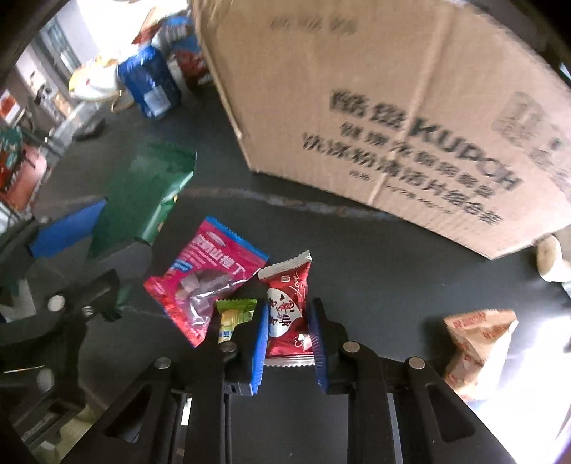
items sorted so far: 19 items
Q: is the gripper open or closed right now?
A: it's partly open, with its jaws on either side of a small red and white packet.
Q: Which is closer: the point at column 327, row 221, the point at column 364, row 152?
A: The point at column 364, row 152
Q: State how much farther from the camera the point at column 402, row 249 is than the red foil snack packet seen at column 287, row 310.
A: About 4.0 cm
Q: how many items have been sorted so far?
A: 19 items
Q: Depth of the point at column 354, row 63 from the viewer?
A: About 6.1 cm
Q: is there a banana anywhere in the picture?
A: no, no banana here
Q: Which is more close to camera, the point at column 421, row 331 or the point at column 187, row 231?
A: The point at column 421, row 331
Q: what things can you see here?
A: there's a cardboard box, a few colorful packets, a blue can-like item and black gripper parts on a dark surface.
